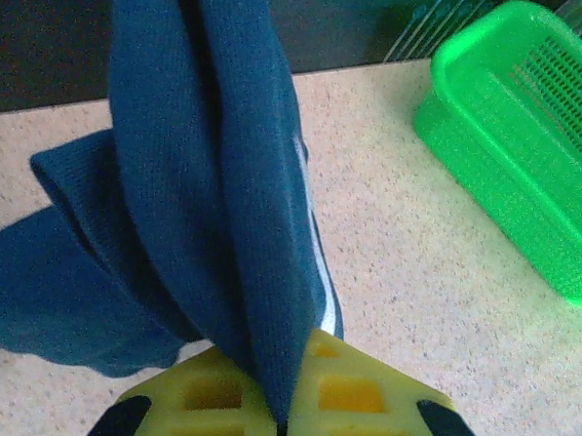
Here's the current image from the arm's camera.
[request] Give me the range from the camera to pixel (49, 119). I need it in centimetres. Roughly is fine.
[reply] 37 cm
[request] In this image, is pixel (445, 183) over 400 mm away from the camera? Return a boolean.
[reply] true
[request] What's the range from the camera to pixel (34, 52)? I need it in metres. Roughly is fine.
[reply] 0.31 m
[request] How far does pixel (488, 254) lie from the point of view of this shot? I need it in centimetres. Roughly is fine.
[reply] 47 cm
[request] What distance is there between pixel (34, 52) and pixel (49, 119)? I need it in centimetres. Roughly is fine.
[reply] 7 cm
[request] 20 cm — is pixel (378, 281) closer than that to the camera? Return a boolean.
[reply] false
